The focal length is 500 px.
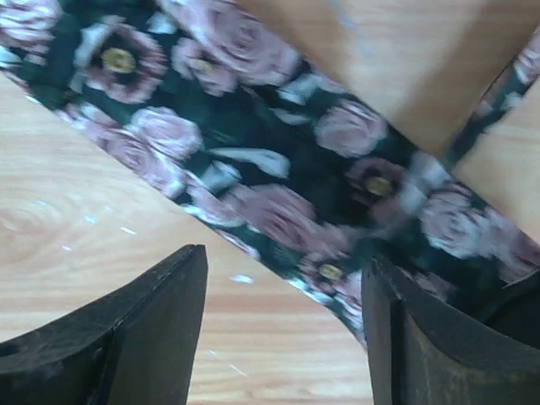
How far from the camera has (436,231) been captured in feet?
0.58

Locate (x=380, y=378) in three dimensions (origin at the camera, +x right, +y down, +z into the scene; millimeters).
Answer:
(23, 37, 105)

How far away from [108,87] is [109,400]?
0.10 meters

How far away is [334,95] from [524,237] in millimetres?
93

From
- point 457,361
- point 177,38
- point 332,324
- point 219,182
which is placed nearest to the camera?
point 457,361

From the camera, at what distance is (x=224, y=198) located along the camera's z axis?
0.17 meters

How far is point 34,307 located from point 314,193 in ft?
0.40

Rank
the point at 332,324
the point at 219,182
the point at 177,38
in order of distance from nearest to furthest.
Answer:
the point at 177,38 → the point at 219,182 → the point at 332,324

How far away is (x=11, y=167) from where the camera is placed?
0.18 meters

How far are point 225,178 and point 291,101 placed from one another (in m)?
0.04

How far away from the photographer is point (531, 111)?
165 millimetres

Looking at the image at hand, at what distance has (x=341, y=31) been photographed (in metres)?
0.15

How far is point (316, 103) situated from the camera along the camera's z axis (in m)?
0.15

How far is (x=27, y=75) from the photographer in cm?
15.2

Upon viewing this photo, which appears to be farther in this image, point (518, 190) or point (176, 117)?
point (518, 190)

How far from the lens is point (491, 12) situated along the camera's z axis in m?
0.15

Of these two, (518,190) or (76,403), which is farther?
(518,190)

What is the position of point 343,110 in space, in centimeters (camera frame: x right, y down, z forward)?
(2.4, -3.0, 16.1)

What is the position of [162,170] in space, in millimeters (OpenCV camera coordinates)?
(-36, -11, 170)

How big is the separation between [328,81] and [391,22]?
0.03 m

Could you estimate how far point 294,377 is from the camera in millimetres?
222

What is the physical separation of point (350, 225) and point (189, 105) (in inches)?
2.64

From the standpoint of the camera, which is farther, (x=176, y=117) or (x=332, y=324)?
(x=332, y=324)
